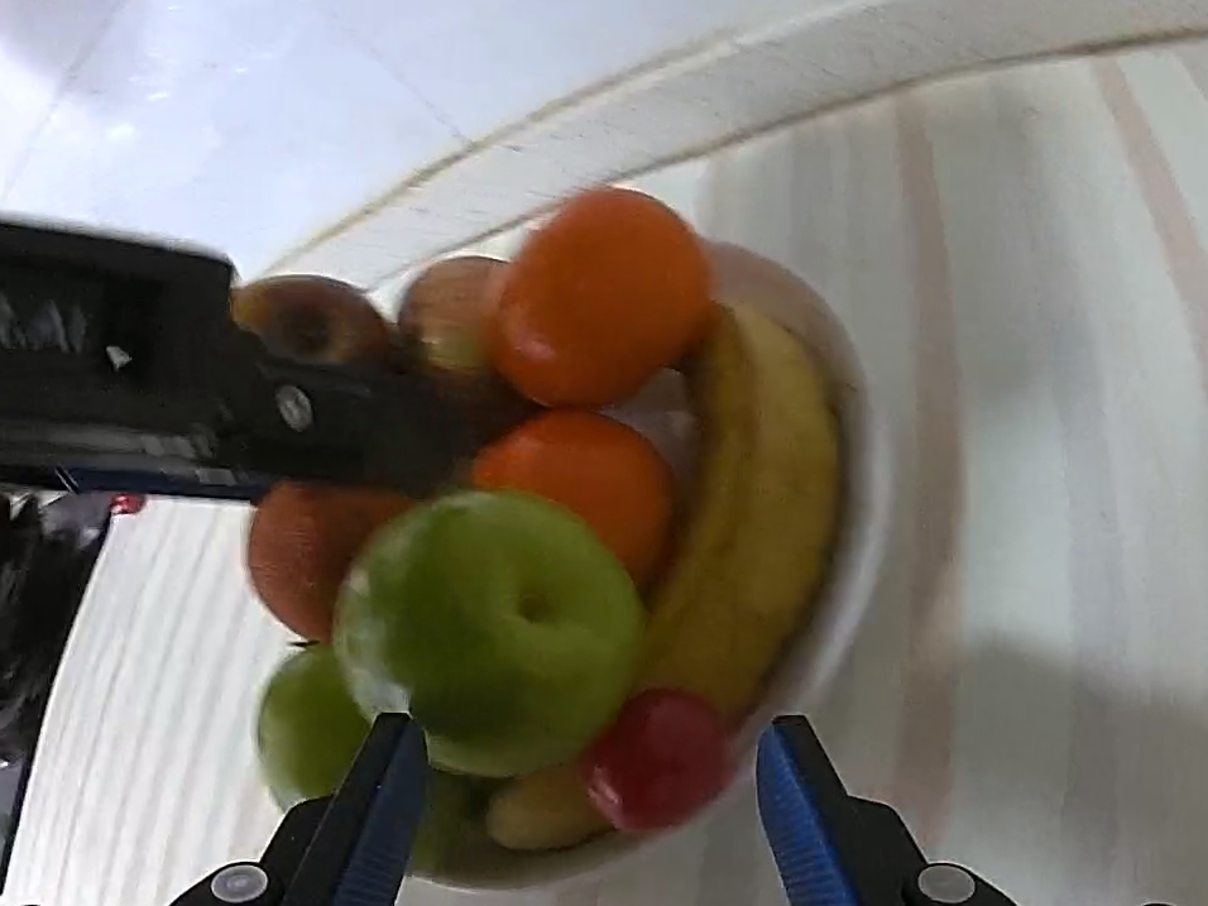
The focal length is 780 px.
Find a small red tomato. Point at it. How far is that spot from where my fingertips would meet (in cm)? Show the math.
Where the fingertips would meet: pixel (592, 747), depth ≈ 12.9 cm
Small red tomato: pixel (660, 760), depth ≈ 14.1 cm
Forward = object depth - fingertip depth = 14.1 - 12.9 = 1.2 cm
Right of the fingertips ≈ 1.3 cm
Down from the fingertips ≈ 0.6 cm
Total distance = sqrt(forward^2 + right^2 + down^2) = sqrt(1.2^2 + 1.3^2 + 0.6^2) = 1.9 cm
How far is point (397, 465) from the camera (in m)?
0.123
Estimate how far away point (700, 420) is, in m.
0.191
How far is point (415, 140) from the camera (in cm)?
35.0
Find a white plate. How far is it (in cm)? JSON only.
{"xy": [744, 276], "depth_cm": 21.1}
